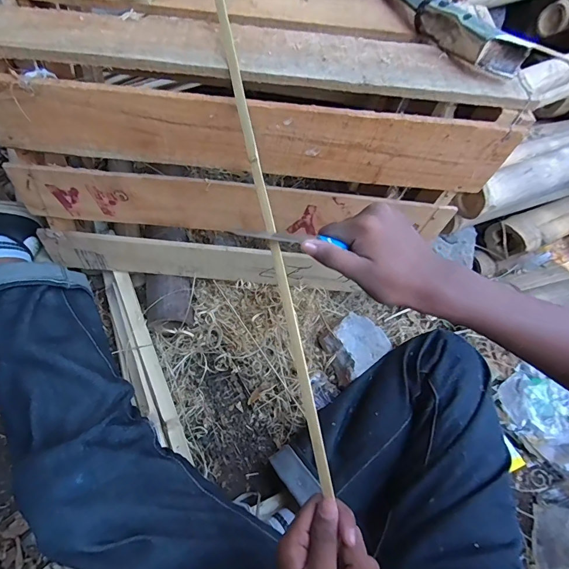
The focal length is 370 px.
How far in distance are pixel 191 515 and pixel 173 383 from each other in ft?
0.935

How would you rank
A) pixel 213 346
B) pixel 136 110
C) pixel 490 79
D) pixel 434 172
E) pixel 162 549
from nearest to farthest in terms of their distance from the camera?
pixel 162 549, pixel 136 110, pixel 490 79, pixel 434 172, pixel 213 346

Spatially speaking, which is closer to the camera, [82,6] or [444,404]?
[82,6]

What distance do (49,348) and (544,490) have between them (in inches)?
31.16

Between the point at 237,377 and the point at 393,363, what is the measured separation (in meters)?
0.259

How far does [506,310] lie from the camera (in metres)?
0.339

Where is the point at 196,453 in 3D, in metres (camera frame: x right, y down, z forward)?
(-0.148, 0.281, 0.572)

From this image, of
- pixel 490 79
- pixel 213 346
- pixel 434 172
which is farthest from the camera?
pixel 213 346

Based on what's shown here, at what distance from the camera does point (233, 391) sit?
63.6cm

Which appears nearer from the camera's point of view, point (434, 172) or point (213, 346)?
point (434, 172)

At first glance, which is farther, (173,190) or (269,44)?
(173,190)

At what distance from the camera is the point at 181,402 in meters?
0.598

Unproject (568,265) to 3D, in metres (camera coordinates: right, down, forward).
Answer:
(0.539, -0.029, 0.804)

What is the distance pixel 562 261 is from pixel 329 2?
2.149 ft

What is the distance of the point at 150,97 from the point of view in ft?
1.234

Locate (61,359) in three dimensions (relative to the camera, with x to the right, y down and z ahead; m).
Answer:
(-0.267, 0.090, 0.401)

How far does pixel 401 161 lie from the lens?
460 millimetres

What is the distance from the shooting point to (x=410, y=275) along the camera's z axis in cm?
32.8

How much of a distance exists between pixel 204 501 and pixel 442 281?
0.322 m

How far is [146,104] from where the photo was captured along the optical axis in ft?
1.247

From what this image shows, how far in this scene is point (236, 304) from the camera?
659 millimetres

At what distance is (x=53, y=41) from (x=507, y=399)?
835 millimetres

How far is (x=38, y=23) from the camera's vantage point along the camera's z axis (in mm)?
371
